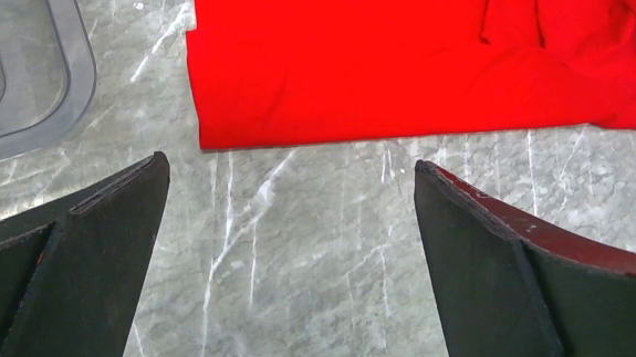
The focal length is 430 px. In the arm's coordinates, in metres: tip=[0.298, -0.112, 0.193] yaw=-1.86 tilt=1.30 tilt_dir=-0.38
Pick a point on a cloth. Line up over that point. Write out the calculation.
Cloth: at (366, 11)
Spot straight below the gripper: (219, 235)
Gap right in the picture ≈ 0.117 m
Gap up in the picture ≈ 0.210 m
Picture right, in the arm's axes = (cos(yaw), sin(yaw)) = (cos(-1.86), sin(-1.86)) = (-0.285, -0.958)
Picture up, in the arm's axes = (-sin(yaw), cos(yaw)) = (0.958, -0.285)
Move = gap right × picture right + gap up × picture up = 0.117 × (-0.285, -0.958) + 0.210 × (0.958, -0.285) = (0.168, -0.172) m
Target = tip + move = (0.298, -0.112) + (0.168, -0.172) = (0.466, -0.284) m
Length of the move = √(0.168² + (-0.172)²) = 0.240 m
Lined up before the move (within 0.02 m)? 0.240 ≥ 0.02, so no
